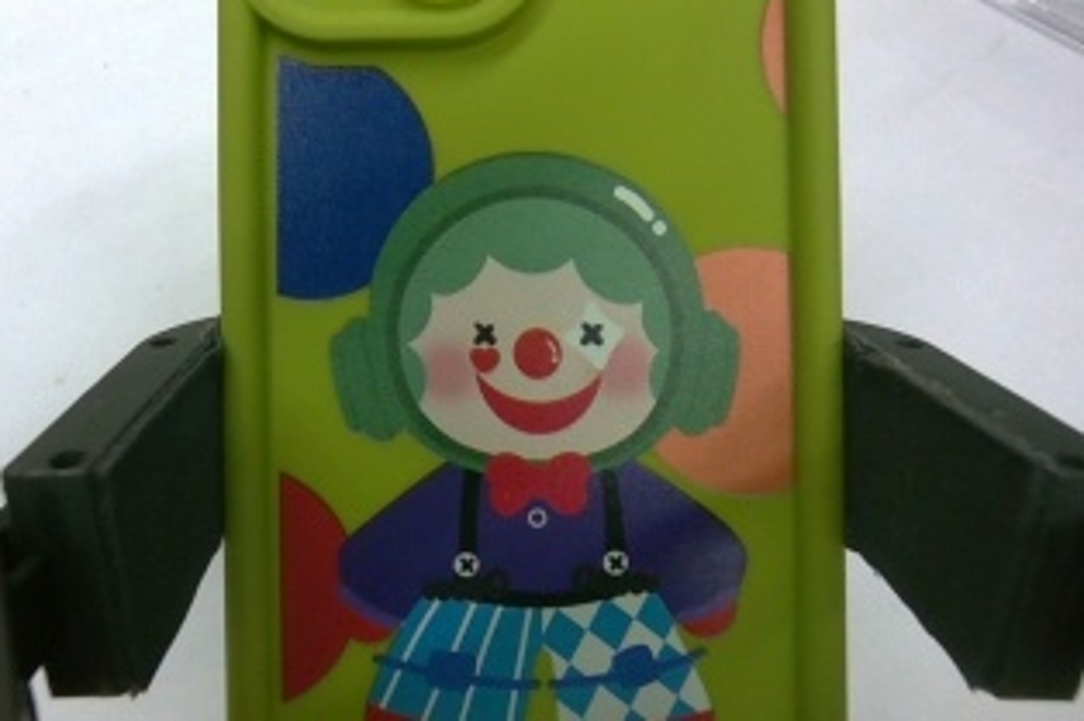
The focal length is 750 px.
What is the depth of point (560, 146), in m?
0.08
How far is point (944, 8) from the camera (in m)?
0.26
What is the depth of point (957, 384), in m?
0.07
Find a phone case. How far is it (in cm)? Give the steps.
Pixel: (529, 188)
Edge pixels: (226, 307), (837, 307)
Apparent size = 837 - 226 = 611 px
Actual size: about 6.5 cm
Distance = focal length * actual size / apparent size = 750 * 6.5 / 611 = 8.0 cm
